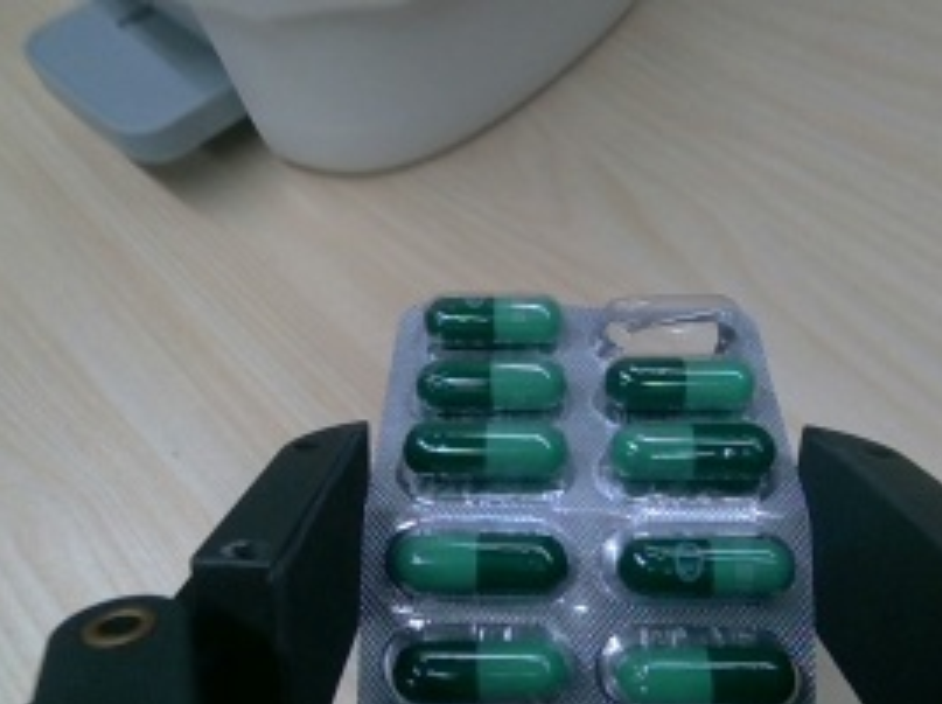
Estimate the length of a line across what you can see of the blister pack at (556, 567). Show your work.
True size: about 4.9 cm
Edges: (365, 567), (810, 567)
Apparent size = 810 - 365 = 445 px
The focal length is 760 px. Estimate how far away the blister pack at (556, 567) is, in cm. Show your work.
Depth = focal length * true size / apparent size = 760 * 4.9 / 445 = 8.4 cm
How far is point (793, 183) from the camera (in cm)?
22.5
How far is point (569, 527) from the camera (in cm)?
8.5
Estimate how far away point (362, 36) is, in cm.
19.1
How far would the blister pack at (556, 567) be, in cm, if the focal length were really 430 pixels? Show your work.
Depth = focal length * true size / apparent size = 430 * 4.9 / 445 = 4.7 cm
